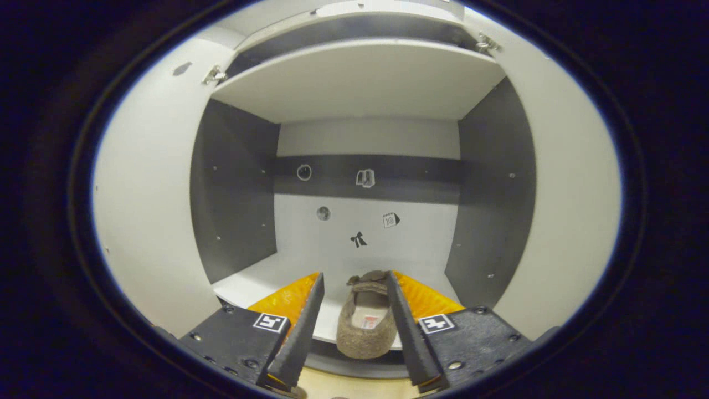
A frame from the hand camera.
Please identify which of the surface at [252, 276] and the surface at [501, 165] is nearest the camera.

The surface at [501, 165].

How much is the distance from the surface at [327, 132] to the surface at [437, 193]? Roughly is fine.

~33 cm

What is the distance between the camera and the surface at [437, 193]? Roughly is fine.

I'd estimate 38 cm.

If I'm looking through this camera, how far away is the surface at [327, 132]? Roughly is fine.

I'd estimate 43 cm.

